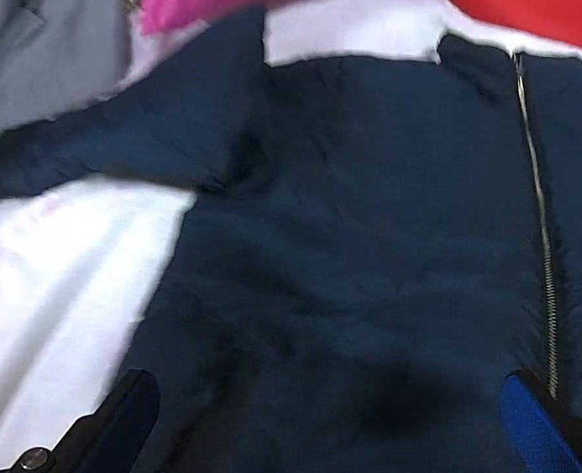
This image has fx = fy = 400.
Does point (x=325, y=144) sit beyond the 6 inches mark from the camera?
yes

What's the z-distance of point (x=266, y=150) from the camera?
It's roughly 10.8 inches from the lens.

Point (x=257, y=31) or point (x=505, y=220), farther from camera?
My answer is point (x=257, y=31).

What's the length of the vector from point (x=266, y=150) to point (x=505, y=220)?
I get 6.8 inches.

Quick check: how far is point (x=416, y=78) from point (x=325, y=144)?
Around 5.2 inches.

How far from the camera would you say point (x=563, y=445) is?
The depth is 2.5 inches.

